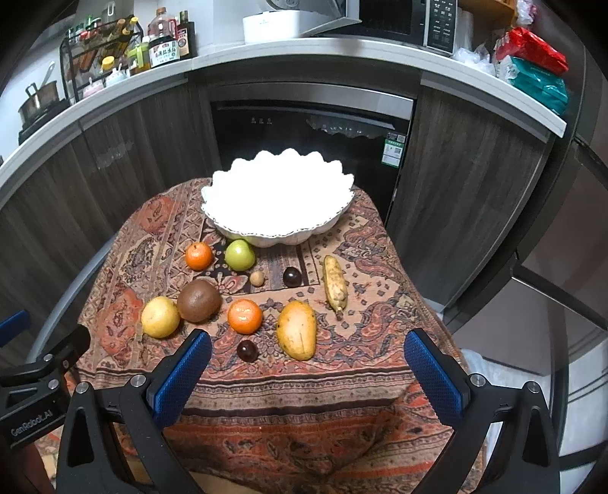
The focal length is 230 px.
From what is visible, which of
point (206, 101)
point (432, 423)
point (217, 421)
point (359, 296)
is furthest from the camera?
point (206, 101)

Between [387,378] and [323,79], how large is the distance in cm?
58.6

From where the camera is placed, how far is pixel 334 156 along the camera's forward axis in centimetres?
56.3

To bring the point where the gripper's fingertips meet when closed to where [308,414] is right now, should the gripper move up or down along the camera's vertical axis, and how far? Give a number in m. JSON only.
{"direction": "down", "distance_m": 0.131}

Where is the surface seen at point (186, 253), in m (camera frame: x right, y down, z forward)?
(-0.200, -0.013, 0.352)

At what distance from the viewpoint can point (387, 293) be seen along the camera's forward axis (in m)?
0.335

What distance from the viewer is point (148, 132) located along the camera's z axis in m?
0.471

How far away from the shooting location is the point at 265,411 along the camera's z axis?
230 mm

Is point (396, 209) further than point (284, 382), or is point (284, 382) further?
point (396, 209)

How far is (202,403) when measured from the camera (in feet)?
0.750

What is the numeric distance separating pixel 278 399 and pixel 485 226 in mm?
610

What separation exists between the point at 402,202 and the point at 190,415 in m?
0.629

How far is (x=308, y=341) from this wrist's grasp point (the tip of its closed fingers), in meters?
0.150

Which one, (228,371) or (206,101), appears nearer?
(228,371)

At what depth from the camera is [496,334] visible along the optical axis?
541 millimetres

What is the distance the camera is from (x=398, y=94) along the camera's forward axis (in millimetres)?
374

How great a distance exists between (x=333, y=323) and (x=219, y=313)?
0.162 metres

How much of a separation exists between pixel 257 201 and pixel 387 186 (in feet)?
1.073

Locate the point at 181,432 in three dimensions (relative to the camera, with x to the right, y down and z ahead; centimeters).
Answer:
(-15.5, 21.1, 19.9)

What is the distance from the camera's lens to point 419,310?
0.328m

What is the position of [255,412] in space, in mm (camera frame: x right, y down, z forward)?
(-61, 177, 230)

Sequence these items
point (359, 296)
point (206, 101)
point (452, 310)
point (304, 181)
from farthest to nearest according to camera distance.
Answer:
1. point (452, 310)
2. point (206, 101)
3. point (304, 181)
4. point (359, 296)

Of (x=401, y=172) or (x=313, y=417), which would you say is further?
(x=401, y=172)

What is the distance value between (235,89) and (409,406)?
2.554 ft

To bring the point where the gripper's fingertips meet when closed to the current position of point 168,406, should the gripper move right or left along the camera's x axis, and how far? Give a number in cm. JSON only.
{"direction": "left", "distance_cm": 5.2}

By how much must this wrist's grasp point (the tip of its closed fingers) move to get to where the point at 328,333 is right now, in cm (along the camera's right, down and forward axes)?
(2.7, 5.9, 17.0)

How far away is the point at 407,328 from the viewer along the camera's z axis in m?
0.297
